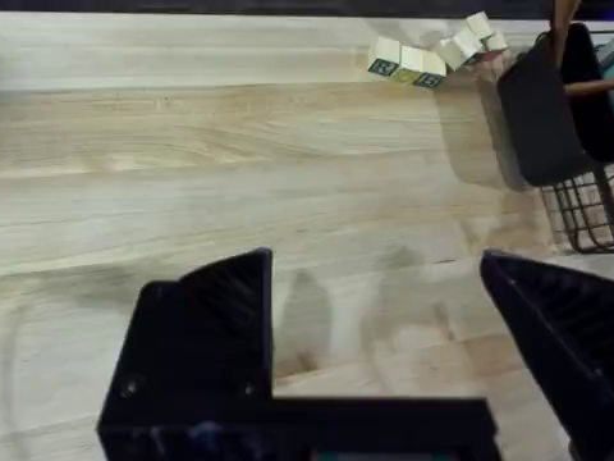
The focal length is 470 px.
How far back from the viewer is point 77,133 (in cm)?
46.0

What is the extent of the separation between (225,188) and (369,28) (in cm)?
29.3

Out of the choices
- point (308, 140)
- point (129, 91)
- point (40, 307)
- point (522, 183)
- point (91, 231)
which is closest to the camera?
point (40, 307)

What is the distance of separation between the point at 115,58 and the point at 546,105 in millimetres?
468

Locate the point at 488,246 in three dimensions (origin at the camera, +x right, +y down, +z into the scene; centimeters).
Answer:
(21.7, 1.9, 57.9)

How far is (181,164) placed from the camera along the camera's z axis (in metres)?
0.486

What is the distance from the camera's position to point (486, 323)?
0.556 metres

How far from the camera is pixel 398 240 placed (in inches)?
21.47

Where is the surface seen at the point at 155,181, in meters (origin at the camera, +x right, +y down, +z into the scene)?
(-0.158, -0.051, 0.474)

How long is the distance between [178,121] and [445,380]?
40.7 centimetres

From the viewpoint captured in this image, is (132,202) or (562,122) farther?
(562,122)

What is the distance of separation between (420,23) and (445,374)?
0.446 metres

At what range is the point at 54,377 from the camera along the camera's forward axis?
403 mm

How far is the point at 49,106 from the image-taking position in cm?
45.8

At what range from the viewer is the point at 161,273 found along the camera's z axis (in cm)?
45.4

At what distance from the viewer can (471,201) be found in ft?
1.932

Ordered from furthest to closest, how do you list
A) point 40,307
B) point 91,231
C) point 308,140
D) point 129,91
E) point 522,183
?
point 522,183, point 308,140, point 129,91, point 91,231, point 40,307

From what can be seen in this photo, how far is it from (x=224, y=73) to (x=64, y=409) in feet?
1.254

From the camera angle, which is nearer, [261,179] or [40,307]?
[40,307]

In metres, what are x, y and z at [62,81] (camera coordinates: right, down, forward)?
(-0.255, -0.155, 0.469)

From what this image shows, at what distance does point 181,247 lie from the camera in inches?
18.33

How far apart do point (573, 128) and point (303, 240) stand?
0.296m

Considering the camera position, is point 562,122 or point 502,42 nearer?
point 562,122
